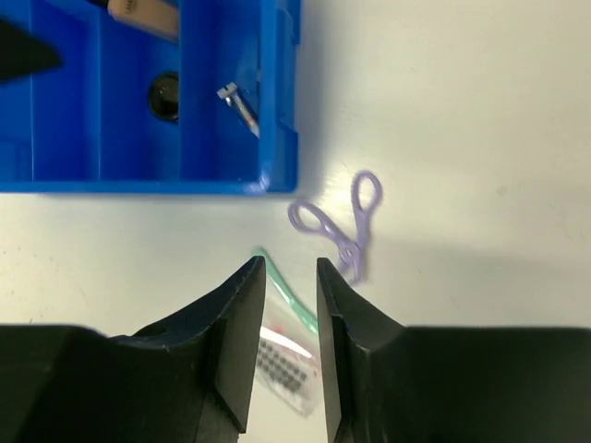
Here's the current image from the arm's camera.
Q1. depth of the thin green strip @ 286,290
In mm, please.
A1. Roughly 343 millimetres

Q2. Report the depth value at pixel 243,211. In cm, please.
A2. Roughly 35.3 centimetres

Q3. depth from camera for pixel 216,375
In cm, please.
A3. Roughly 7.0 centimetres

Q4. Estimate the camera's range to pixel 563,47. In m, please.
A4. Roughly 0.273 metres

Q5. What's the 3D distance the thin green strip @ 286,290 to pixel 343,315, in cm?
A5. Roughly 26.1 centimetres

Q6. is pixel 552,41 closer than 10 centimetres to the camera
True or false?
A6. False

